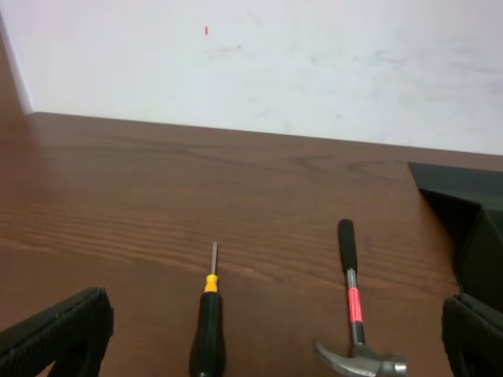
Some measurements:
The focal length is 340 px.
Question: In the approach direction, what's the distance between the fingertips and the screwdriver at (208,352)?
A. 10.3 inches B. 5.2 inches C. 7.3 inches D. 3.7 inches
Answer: D.

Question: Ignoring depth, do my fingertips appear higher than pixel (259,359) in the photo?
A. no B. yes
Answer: B.

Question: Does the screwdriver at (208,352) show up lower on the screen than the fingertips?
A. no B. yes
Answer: B.

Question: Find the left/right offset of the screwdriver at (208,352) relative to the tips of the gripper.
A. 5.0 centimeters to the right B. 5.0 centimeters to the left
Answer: B.

